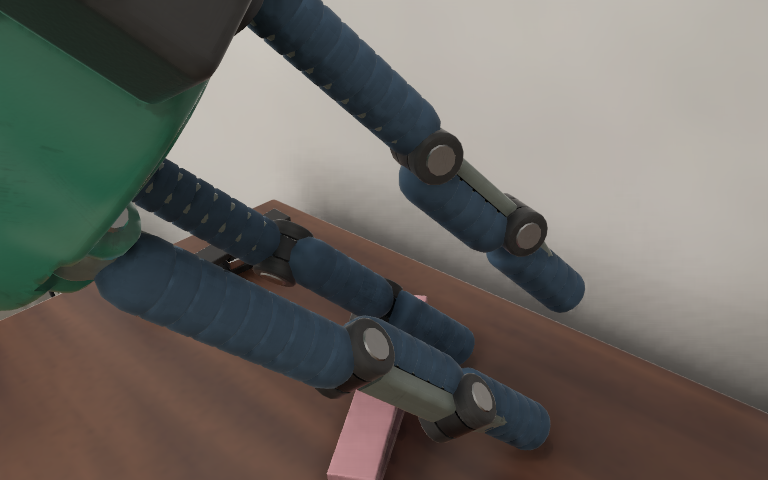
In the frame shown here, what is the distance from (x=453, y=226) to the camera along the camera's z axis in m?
0.194

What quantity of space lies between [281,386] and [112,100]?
0.175 meters

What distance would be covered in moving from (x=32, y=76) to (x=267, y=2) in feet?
0.204

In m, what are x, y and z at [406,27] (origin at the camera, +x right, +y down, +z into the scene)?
(0.010, -0.096, 0.303)

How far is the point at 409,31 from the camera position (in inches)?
11.93

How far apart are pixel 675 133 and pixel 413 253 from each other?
167 mm

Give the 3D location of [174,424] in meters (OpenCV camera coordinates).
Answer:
(-0.077, 0.068, 0.247)

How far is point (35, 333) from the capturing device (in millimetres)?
309

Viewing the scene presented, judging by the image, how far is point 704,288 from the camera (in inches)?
9.71

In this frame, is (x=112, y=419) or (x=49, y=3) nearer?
(x=49, y=3)

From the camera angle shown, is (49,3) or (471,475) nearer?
(49,3)

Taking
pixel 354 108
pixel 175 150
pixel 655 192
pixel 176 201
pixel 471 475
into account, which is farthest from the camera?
pixel 175 150

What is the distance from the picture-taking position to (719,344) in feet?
0.825

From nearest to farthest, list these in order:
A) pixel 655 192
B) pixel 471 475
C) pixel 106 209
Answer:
pixel 106 209 < pixel 471 475 < pixel 655 192

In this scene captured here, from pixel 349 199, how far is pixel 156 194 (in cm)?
21.0

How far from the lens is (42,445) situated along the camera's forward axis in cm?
24.4

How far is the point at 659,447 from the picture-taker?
0.706ft

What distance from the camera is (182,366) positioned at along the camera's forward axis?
27.7 cm

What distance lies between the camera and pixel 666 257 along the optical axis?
253 mm

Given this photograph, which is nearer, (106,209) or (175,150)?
(106,209)

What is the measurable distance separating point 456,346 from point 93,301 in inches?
7.43

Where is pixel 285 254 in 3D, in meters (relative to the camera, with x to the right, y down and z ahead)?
(-0.031, 0.005, 0.209)

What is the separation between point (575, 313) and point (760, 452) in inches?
3.96
